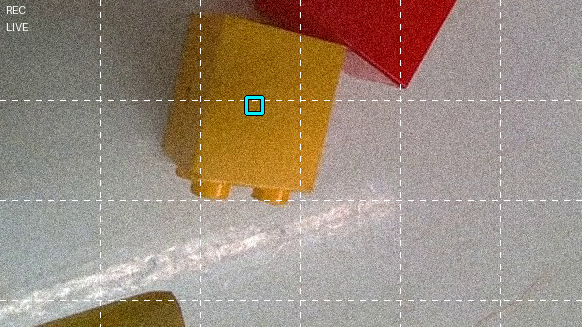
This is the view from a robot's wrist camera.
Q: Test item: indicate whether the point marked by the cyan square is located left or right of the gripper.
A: left
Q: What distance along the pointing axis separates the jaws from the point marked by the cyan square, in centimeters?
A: 5.1
